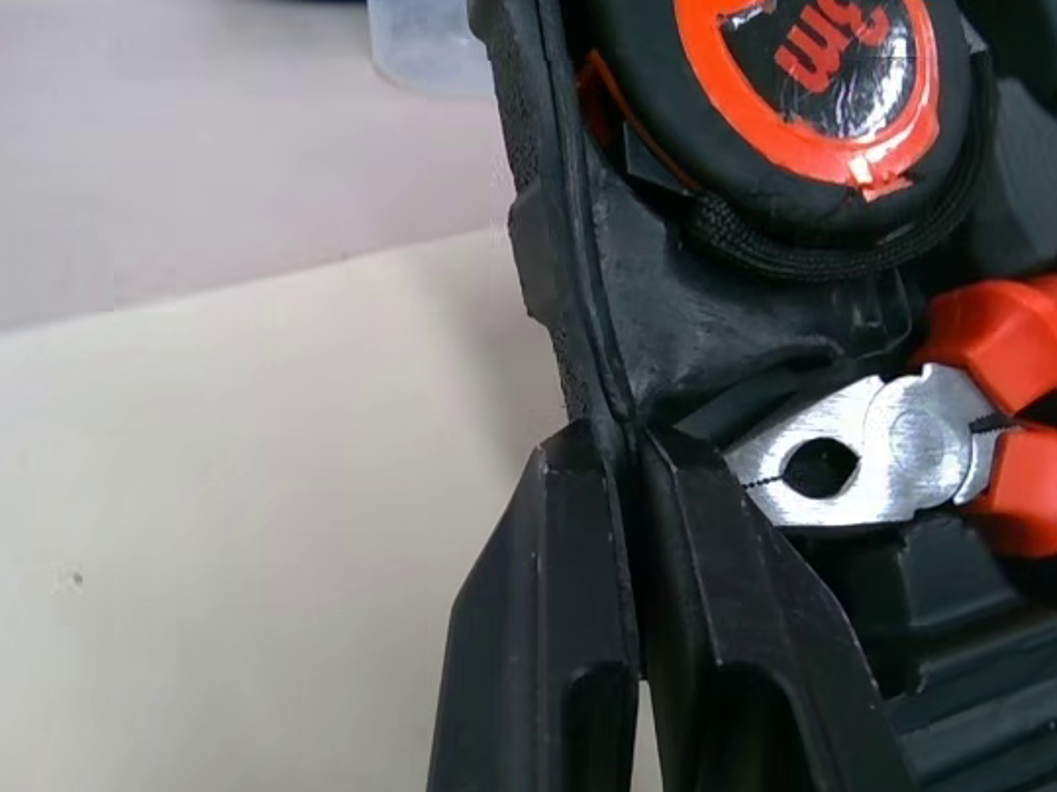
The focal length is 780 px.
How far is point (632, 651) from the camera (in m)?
0.064
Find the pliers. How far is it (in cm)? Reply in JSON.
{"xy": [948, 453], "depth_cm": 11.6}
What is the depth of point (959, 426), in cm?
11.7
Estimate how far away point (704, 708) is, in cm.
6.3
